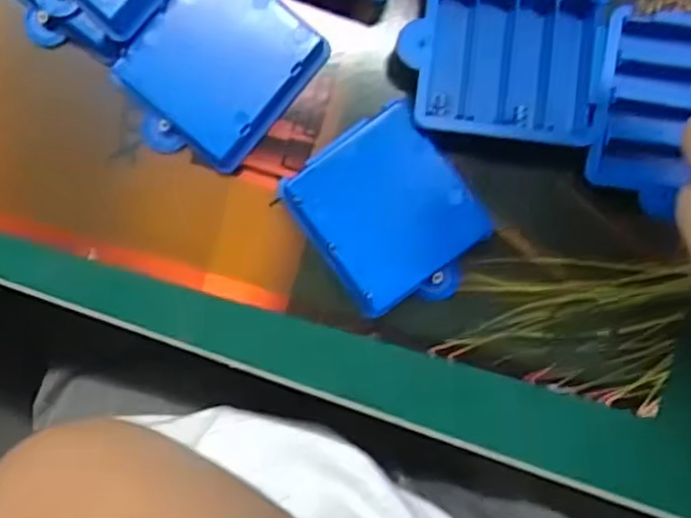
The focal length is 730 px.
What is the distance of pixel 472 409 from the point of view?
1.051 feet

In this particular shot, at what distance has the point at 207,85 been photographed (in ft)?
0.954

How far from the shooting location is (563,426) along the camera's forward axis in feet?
1.052

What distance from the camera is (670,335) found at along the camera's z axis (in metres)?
0.315

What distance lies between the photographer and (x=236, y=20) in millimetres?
291

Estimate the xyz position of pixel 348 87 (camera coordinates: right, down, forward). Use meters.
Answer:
(0.001, -0.072, 0.311)

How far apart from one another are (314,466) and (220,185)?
0.179 m

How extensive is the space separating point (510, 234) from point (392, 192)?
0.055m

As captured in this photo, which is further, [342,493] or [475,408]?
[342,493]

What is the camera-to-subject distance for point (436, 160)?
0.975 ft

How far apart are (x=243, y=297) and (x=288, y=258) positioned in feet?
0.084

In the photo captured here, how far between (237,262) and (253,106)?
0.065m

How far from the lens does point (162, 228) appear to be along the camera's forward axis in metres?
0.307

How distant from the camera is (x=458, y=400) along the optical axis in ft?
1.054

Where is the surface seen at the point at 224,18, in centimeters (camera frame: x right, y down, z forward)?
(-4.8, -9.6, 29.1)

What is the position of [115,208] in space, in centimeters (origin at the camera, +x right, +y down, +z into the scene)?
(-9.8, -2.2, 30.6)

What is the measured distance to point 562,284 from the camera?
1.035ft

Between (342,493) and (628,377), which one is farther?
(342,493)

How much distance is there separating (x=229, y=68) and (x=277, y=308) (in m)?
0.100

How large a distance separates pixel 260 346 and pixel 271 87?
0.108 m
